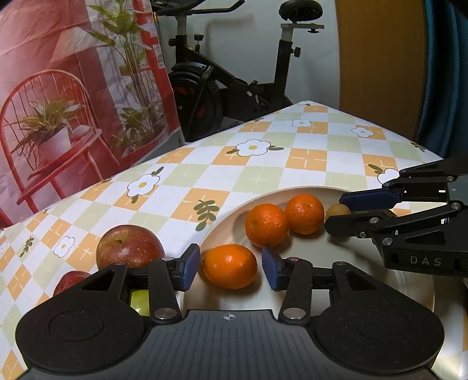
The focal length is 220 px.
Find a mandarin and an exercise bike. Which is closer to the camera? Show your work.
Mandarin: pixel (265, 222), depth ≈ 17.7 cm
Exercise bike: pixel (202, 103), depth ≈ 119.7 cm
Depths: 17.7 < 119.7
Closer to the camera: mandarin
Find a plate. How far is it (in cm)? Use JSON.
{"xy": [322, 250], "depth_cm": 17.8}
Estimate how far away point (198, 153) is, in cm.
36.3
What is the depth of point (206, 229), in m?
0.23
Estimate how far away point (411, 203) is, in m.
0.20
